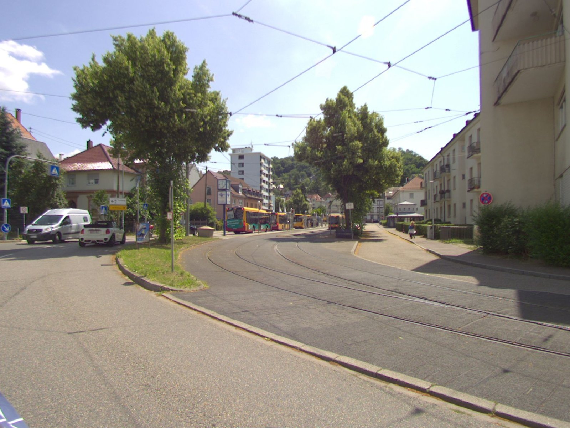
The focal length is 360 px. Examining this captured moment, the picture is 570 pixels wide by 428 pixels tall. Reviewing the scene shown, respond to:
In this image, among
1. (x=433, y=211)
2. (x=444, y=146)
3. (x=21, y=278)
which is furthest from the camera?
(x=433, y=211)

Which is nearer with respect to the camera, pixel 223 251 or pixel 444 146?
pixel 223 251

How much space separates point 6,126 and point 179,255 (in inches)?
1504

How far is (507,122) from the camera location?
17.0 meters

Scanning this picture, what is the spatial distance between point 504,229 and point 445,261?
302 centimetres

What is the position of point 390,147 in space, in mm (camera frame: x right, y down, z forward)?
(9837, -6067, 33838)

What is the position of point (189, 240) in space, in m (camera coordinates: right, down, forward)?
(-6.60, 1.77, 24.12)

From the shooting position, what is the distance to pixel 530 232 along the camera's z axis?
1313 cm

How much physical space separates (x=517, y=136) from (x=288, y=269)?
1299 centimetres

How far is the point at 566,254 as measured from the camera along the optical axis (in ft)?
38.0

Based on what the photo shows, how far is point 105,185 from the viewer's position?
131ft

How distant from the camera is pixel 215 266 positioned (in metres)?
11.9

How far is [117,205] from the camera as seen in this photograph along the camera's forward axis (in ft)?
116

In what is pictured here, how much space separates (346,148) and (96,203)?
25.4 metres

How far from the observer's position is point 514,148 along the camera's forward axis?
1690cm

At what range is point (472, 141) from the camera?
32802mm

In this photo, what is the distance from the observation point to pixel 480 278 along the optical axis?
10044mm

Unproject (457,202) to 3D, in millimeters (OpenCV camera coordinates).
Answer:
(18195, -1216, 38439)

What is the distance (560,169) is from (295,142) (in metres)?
24.0

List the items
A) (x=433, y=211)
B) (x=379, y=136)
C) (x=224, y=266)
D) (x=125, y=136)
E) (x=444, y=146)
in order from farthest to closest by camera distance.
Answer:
(x=433, y=211)
(x=444, y=146)
(x=379, y=136)
(x=125, y=136)
(x=224, y=266)

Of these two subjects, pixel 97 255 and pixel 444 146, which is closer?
pixel 97 255

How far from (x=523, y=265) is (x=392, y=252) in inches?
267

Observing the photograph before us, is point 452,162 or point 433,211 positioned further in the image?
point 433,211
